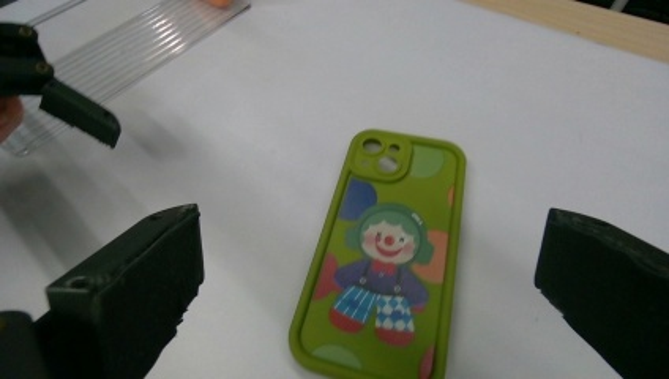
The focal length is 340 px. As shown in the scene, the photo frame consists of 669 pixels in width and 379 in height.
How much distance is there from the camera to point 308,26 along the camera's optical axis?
13.00 inches

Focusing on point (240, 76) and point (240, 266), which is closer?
point (240, 266)

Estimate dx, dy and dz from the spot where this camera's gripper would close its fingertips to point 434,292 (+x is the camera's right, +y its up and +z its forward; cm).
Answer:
(4.2, -4.6, 6.2)

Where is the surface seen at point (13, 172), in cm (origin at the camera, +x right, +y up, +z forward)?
(-24.4, 1.3, 25.9)

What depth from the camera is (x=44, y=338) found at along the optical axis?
0.176 ft

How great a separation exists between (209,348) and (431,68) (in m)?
0.254

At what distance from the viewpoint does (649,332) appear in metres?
0.063

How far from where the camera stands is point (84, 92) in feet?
1.001

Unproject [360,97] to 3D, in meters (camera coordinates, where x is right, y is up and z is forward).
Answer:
(0.020, 0.072, 0.269)

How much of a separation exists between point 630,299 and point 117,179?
0.924ft

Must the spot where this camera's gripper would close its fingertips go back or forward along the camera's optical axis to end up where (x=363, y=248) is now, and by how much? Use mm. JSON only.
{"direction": "forward", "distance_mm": 77}

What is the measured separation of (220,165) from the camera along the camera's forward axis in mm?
245

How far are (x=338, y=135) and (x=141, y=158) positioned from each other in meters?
0.148

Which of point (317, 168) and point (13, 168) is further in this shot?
point (13, 168)

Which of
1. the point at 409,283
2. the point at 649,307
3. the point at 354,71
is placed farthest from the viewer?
the point at 354,71

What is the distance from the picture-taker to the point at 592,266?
7.4 cm

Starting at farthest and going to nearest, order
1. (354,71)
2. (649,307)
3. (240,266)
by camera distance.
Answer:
(354,71) → (240,266) → (649,307)

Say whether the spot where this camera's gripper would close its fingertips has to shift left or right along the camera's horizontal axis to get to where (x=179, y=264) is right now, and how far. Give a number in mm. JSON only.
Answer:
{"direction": "left", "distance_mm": 43}

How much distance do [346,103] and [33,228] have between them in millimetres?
235

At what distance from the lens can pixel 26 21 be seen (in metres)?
0.378

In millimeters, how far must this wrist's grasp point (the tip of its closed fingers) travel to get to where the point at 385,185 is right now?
102

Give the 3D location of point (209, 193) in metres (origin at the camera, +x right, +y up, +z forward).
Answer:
(-0.085, -0.003, 0.232)

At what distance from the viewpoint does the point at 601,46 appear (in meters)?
0.275

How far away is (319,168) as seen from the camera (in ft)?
0.772

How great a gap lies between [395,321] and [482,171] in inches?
4.51

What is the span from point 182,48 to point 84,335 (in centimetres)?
33.5
